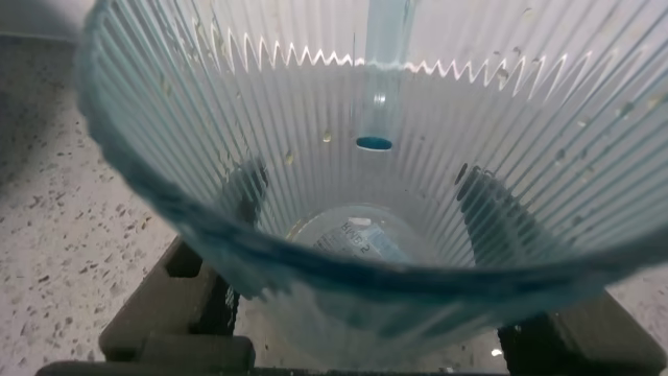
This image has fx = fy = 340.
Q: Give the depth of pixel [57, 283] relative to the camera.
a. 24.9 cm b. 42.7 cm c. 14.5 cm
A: c.
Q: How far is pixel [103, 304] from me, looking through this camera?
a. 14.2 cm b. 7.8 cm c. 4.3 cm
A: a.
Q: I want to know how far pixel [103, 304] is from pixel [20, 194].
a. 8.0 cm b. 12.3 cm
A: a.
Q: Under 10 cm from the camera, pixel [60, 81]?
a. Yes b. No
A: b.
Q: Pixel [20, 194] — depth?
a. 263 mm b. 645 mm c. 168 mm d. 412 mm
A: c.
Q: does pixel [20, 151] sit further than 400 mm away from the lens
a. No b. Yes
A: a.
